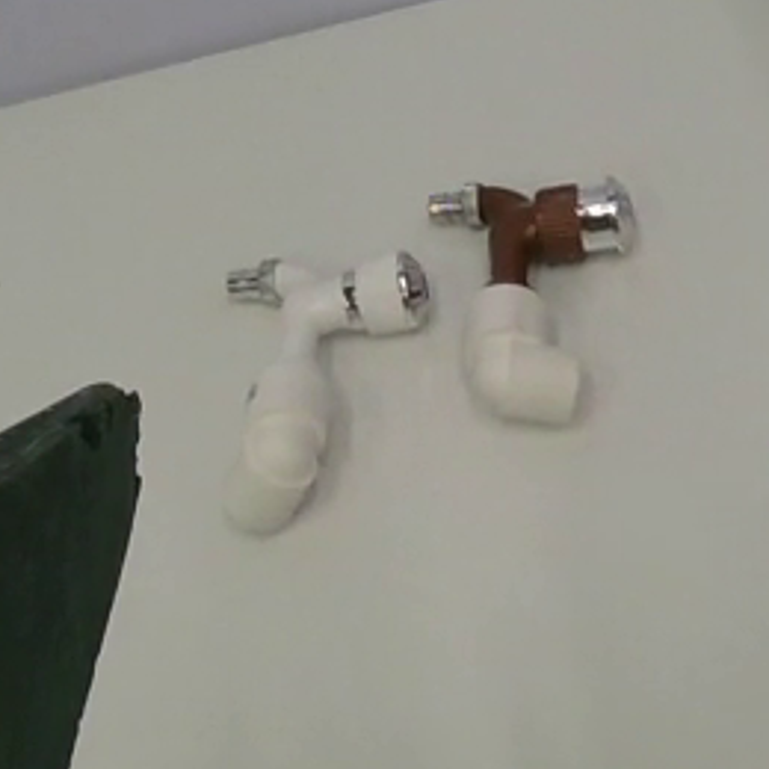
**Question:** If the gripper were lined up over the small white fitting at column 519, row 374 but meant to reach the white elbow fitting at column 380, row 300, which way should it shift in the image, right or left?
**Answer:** left

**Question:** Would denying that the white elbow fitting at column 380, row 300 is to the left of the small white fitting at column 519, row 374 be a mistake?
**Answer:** yes

